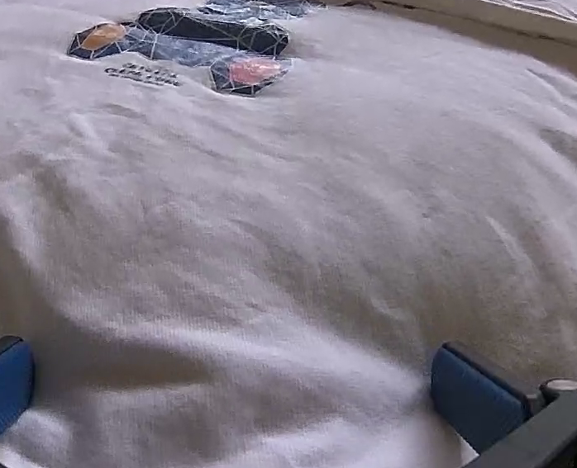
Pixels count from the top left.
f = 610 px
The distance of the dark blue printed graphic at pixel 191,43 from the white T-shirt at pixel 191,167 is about 101 mm.
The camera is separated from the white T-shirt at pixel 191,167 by 191 mm.
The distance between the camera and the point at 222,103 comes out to 225 mm.
